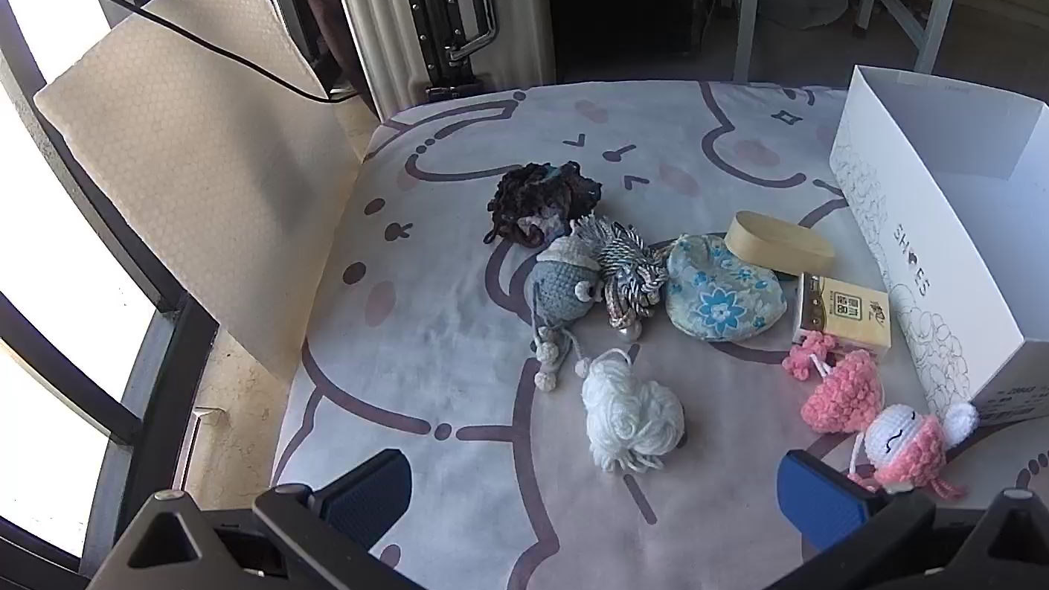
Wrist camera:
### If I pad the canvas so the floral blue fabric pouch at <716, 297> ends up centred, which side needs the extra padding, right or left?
Right.

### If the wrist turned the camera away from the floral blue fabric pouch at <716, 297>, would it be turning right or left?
Left.

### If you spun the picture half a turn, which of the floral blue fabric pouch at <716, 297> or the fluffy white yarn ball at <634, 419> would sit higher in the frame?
The fluffy white yarn ball.

